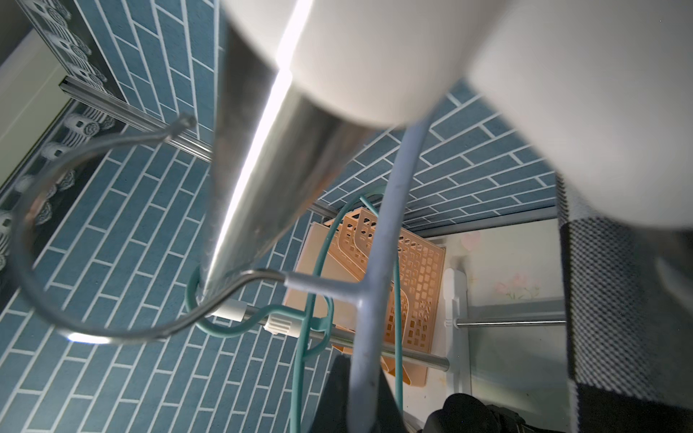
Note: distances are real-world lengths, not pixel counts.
How far would I have to move to get from point column 129, row 151 to point column 512, row 328 in a straight line? 949mm
Which has the lower depth value, point column 527, row 335 or point column 125, row 327? point column 527, row 335
Point column 527, row 335 to point column 72, row 368, how far? 911mm
What's the camera-distance offset of point column 512, row 328 beyond point column 449, row 405? 187mm
Where along the depth axis is point column 164, row 370, counting from the camera? 586mm
At what distance from the camera does point column 72, row 368 appear? 513mm
